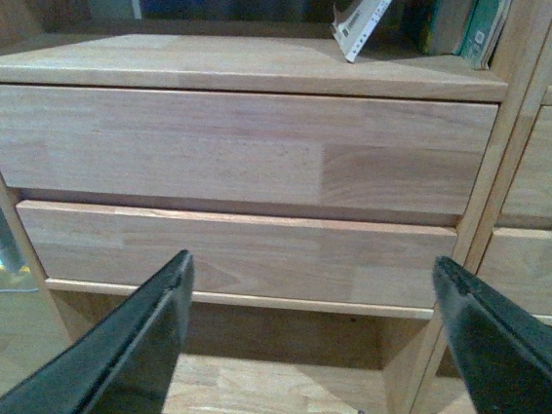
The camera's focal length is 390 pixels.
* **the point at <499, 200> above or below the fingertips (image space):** above
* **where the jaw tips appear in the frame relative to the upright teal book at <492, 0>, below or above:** below
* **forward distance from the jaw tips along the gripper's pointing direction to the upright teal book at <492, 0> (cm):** 34.3
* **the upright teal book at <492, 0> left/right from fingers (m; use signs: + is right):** 0.205
